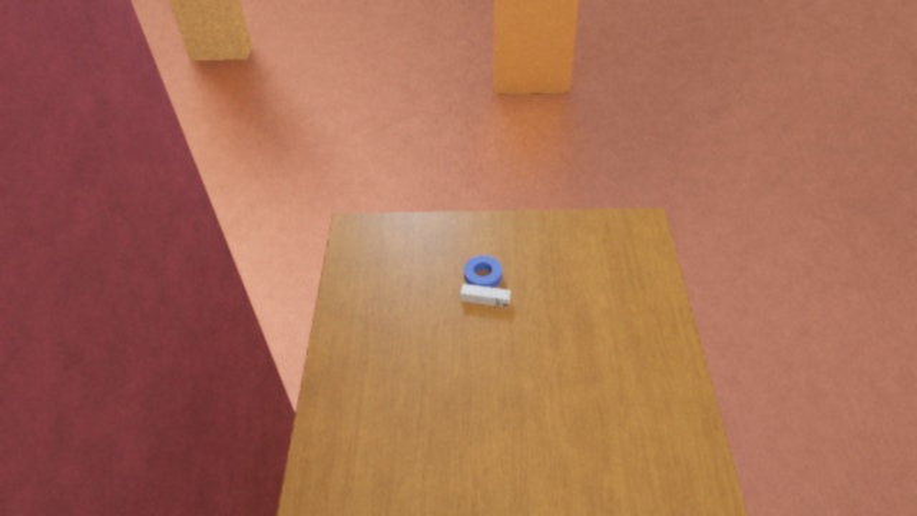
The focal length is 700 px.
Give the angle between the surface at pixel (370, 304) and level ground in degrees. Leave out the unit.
0
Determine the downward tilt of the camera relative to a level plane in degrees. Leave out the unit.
48
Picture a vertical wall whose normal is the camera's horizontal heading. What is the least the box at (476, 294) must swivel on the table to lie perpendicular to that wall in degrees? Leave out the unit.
76
